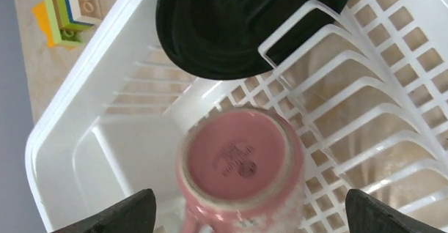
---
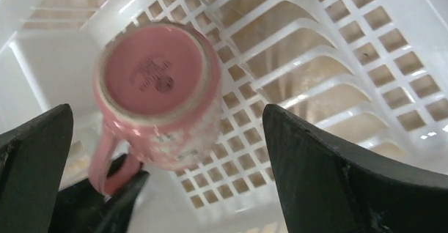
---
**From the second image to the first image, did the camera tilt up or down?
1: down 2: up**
2

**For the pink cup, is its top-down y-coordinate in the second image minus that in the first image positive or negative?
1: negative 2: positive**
1

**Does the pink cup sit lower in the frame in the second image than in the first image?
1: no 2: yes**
1

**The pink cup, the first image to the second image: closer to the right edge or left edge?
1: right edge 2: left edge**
2

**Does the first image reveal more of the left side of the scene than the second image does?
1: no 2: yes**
2

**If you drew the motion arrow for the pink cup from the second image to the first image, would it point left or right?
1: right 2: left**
1

